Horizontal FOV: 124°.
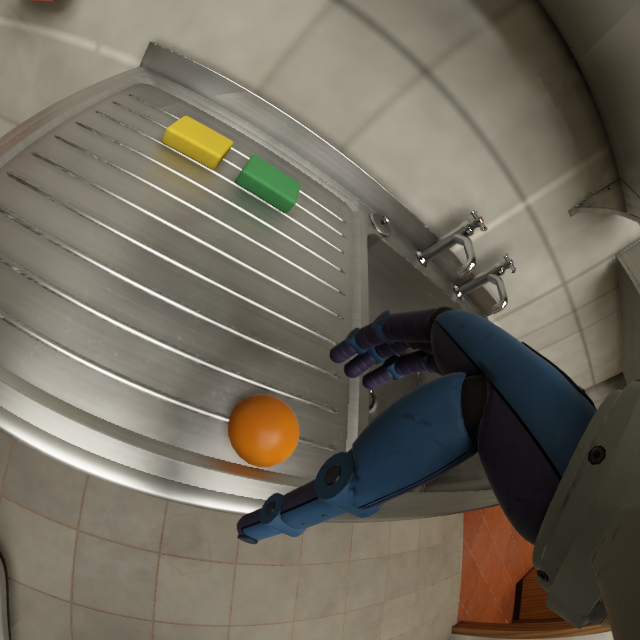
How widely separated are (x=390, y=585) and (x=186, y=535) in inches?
46.69

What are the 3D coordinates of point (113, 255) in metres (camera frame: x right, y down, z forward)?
(-0.203, -0.063, 0.238)

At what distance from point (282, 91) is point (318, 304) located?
420mm

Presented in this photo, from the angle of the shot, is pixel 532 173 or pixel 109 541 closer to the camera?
pixel 532 173

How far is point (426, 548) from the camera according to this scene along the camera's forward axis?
1434 mm

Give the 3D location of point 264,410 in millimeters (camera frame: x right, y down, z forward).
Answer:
(-48, 78, 246)

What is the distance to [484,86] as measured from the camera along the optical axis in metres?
0.38

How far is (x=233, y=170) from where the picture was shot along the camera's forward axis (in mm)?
405

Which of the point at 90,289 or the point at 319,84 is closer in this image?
the point at 90,289

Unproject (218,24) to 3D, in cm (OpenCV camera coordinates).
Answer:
(-18.2, -53.1, 32.0)

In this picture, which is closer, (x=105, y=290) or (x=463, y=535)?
(x=105, y=290)

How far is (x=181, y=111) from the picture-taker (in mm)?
388

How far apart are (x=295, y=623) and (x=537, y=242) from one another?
1697mm

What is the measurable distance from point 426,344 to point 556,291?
97.2 cm

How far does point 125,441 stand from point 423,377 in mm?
955

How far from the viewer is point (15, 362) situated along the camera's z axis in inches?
5.65

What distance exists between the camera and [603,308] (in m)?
0.80

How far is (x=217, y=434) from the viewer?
9.39 inches

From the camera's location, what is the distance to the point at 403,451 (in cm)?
7.9

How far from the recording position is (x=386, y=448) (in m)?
0.08

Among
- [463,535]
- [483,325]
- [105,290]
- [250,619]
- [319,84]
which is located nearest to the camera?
[483,325]

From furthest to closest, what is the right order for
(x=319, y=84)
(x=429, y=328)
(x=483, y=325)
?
1. (x=319, y=84)
2. (x=429, y=328)
3. (x=483, y=325)

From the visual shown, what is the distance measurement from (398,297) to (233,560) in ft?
3.68
